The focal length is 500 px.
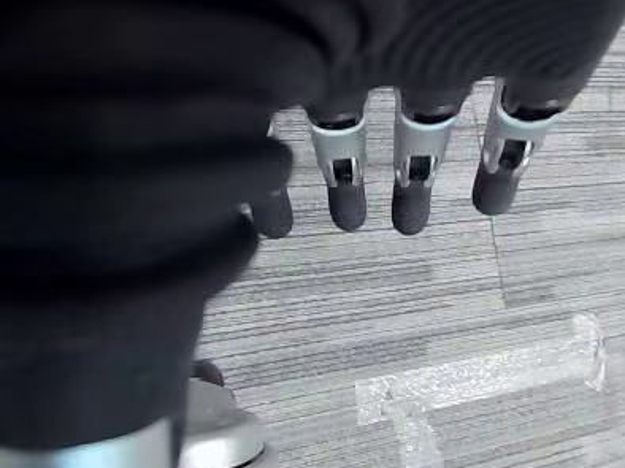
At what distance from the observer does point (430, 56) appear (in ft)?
0.274

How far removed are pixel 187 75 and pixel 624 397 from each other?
2.787ft

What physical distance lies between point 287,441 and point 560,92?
1.789 feet

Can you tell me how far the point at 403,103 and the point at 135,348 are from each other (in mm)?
99

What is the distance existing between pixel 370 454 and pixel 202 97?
24.06 inches

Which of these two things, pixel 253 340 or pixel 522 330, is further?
pixel 522 330

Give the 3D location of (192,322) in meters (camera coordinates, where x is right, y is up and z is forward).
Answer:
(-0.023, -0.017, 0.096)

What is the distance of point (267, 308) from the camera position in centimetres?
59.0

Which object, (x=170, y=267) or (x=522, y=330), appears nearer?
(x=170, y=267)

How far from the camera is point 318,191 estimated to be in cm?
63.1

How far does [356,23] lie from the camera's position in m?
0.070

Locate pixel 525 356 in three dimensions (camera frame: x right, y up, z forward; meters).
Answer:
(0.299, -0.171, 0.677)

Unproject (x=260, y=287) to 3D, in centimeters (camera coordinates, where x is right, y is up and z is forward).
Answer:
(-6.1, -6.5, 59.2)

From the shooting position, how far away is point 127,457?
0.118 m

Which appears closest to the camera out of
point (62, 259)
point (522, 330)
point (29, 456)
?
point (62, 259)

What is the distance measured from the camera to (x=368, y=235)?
25.22 inches

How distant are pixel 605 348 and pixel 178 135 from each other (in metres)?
0.813

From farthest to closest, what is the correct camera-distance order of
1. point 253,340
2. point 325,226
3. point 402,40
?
1. point 325,226
2. point 253,340
3. point 402,40

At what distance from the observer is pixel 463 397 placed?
642mm

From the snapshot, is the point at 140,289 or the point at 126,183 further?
the point at 140,289

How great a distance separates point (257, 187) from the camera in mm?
75

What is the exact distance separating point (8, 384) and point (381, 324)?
53.6 cm

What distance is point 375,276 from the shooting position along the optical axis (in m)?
0.634
